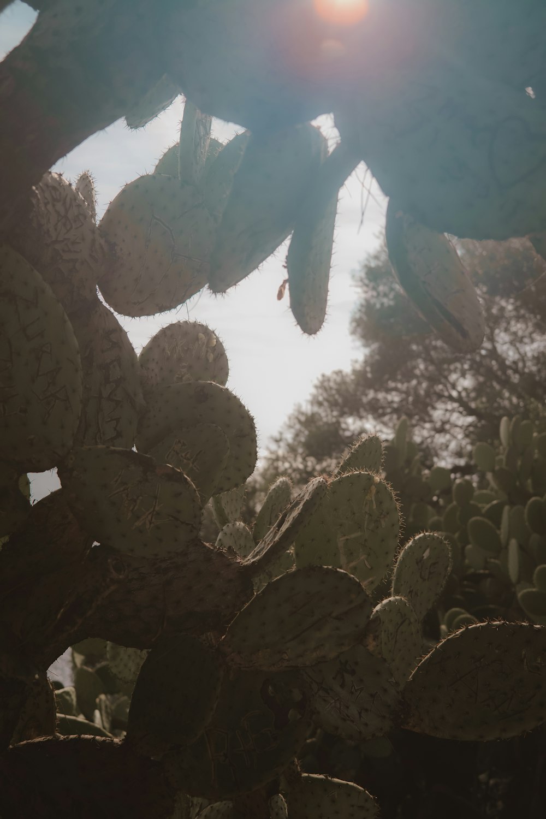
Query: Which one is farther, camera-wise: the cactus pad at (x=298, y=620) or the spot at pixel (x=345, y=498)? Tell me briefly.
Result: I'd go with the spot at pixel (x=345, y=498).
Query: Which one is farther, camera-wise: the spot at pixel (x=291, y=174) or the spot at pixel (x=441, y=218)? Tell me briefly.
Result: I'd go with the spot at pixel (x=291, y=174).
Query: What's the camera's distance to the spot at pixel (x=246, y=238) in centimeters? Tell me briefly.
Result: Depth: 139 cm.
